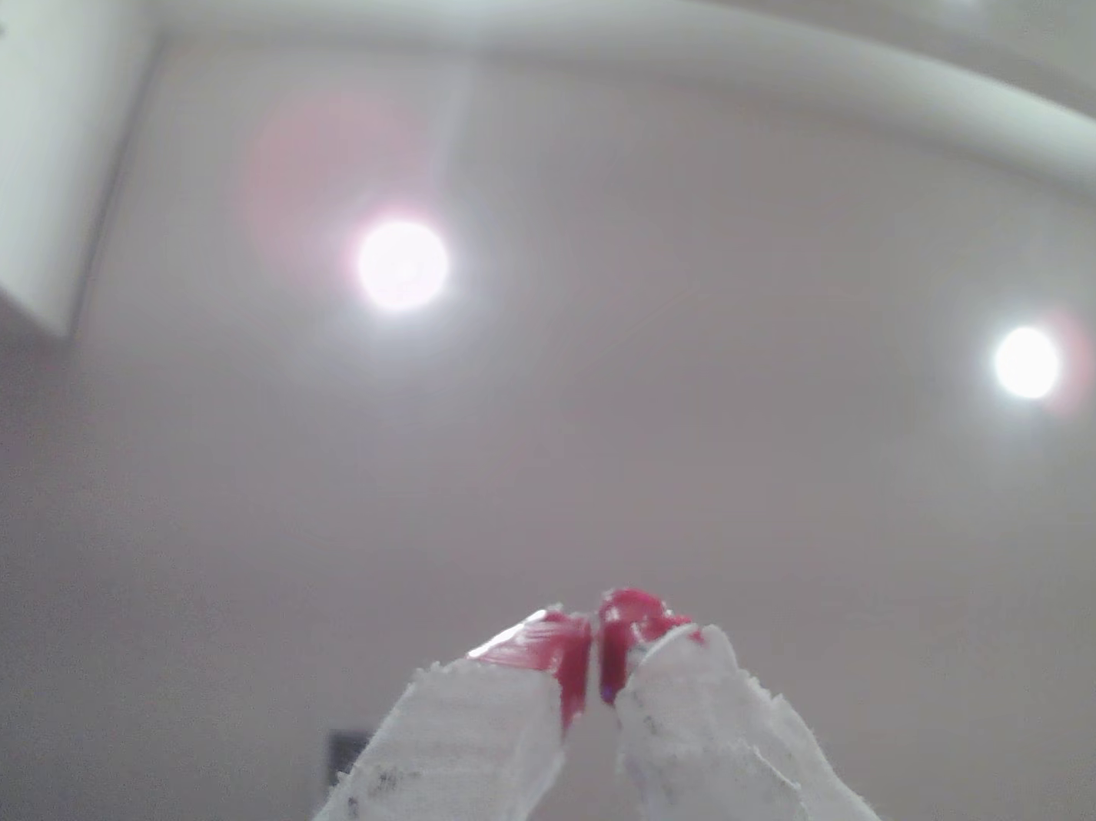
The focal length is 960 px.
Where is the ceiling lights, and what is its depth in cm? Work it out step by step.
Position in the image: (401, 266)
Edge pixels: (354, 264), (450, 266)
Size in pixels = sqrt((450 - 354)**2 + (266 - 264)**2) = 96 px
Actual size ~ 12.3 cm
Depth = focal length * actual size / size in pixels = 960 * 12.3 / 96 = 123.0 cm
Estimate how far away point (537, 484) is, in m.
1.143
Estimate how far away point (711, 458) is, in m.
1.163
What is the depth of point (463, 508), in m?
1.132
